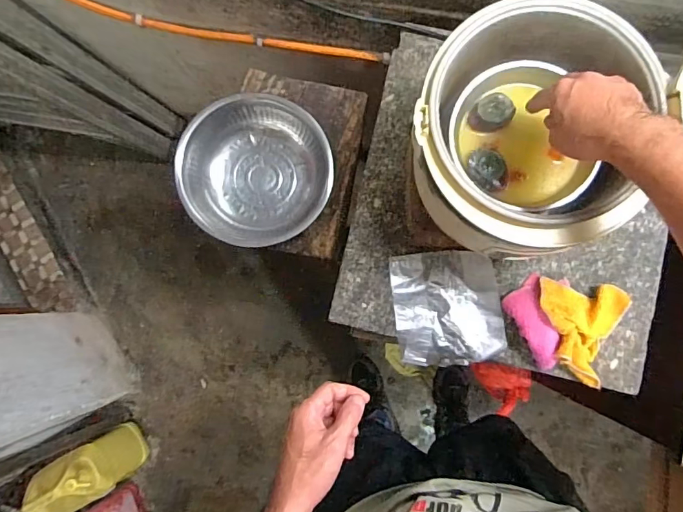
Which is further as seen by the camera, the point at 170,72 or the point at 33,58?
the point at 170,72

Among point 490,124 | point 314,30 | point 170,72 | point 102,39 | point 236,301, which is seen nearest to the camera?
point 490,124

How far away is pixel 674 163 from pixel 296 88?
632mm

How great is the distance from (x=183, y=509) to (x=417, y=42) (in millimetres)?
1490

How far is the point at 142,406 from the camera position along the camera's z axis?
1496 millimetres

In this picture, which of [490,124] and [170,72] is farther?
[170,72]

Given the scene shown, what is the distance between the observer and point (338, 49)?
86.1 cm

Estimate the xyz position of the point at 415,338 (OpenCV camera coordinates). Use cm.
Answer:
(10.9, 11.8, 65.0)

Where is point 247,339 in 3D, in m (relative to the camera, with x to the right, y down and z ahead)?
(-0.290, 0.264, 1.494)

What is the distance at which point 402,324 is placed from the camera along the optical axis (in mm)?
652

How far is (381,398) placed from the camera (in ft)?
4.718

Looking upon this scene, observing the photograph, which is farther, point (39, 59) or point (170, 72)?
point (170, 72)

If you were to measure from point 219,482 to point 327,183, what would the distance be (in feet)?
3.799

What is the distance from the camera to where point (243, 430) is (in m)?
1.476

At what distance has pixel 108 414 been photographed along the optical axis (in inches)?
56.42

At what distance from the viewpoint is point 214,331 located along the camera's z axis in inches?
58.87

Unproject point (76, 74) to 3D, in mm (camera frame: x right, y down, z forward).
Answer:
(-608, -425, 1109)

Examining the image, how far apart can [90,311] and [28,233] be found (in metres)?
0.303

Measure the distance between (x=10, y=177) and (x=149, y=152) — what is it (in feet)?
1.491

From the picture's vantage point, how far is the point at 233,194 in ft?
2.622

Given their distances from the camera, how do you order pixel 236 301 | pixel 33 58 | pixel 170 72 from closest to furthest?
pixel 33 58
pixel 170 72
pixel 236 301

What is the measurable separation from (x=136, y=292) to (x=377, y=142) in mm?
1149

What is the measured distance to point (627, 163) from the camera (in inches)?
13.66
